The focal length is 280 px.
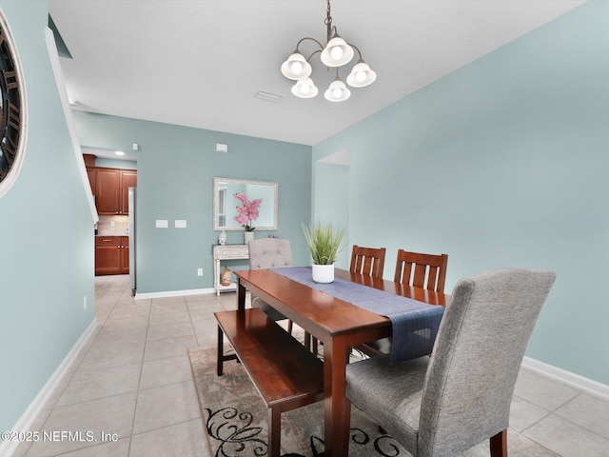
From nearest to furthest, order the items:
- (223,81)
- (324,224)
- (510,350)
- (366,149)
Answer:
(510,350)
(223,81)
(366,149)
(324,224)

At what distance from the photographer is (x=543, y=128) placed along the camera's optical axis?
7.23 ft

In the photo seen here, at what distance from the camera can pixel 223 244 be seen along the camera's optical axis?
4.76 m

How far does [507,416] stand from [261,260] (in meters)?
2.14

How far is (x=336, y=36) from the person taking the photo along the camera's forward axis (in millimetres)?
1703

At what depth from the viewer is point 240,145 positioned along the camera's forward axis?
495cm

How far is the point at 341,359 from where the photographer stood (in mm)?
1128

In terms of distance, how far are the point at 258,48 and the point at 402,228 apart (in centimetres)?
245

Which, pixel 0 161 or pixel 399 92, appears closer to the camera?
pixel 0 161

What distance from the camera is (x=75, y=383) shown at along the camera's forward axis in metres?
1.97

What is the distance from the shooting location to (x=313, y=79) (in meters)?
3.01

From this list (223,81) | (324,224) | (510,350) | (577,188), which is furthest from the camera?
(324,224)

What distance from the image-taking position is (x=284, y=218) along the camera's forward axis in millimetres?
5371

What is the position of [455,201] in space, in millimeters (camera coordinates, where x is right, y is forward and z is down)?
(1511, 2834, -272)

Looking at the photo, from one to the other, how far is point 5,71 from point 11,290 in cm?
105

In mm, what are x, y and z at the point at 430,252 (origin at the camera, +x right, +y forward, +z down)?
(1368, 3070, 263)

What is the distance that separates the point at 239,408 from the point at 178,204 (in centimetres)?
358

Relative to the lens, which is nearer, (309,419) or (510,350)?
(510,350)

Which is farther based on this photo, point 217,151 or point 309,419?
point 217,151

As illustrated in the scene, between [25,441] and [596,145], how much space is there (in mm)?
3826

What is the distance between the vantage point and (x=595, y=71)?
6.40 feet

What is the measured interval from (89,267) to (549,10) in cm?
453

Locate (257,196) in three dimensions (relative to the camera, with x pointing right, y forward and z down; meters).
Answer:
(-0.85, 5.09, -0.57)
